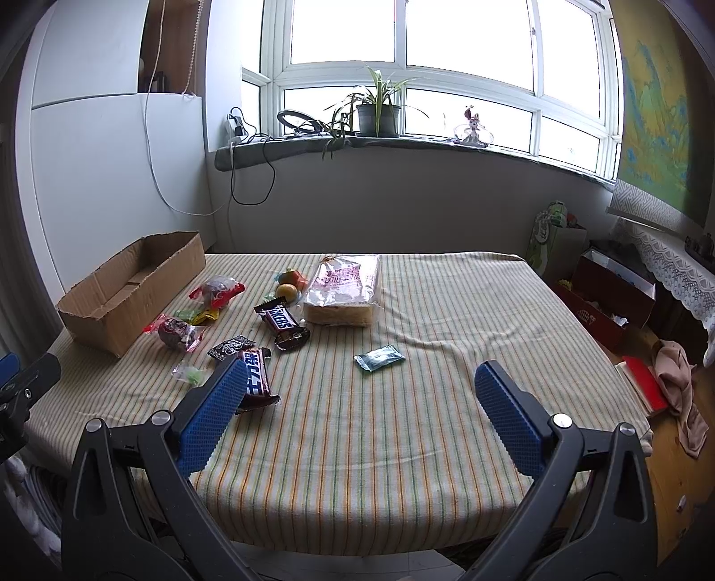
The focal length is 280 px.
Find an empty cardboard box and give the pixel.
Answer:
[130,291]

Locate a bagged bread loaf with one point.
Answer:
[344,291]

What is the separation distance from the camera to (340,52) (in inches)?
44.44

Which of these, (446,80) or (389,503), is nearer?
(389,503)

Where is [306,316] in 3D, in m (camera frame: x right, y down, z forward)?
(-0.060, 0.039, 0.309)

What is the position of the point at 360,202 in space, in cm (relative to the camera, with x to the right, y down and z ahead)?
(0.5, -23.9, 80.2)

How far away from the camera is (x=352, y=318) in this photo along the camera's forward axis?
305 millimetres

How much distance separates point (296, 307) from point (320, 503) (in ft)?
0.794

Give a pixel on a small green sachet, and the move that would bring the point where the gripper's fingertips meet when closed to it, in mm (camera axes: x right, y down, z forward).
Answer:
(379, 358), offset (18, 37, 132)

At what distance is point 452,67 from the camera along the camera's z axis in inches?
45.72

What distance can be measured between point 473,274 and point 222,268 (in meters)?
0.415

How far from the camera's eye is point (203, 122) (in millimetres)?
675

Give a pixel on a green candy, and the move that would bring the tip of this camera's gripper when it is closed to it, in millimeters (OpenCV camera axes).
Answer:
(188, 373), offset (-173, 56, 98)

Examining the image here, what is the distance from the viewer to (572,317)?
0.999 feet

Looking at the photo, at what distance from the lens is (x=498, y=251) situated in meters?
0.869

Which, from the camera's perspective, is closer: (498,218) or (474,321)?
(474,321)

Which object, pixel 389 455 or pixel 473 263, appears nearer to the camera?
pixel 389 455

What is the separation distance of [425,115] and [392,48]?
0.455 metres

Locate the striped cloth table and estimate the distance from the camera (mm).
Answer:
[447,313], 334 mm

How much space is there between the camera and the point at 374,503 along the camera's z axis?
142mm

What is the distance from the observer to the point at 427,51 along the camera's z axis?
111.8 cm

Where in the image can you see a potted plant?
(378, 112)

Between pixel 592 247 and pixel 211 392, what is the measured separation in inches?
44.26
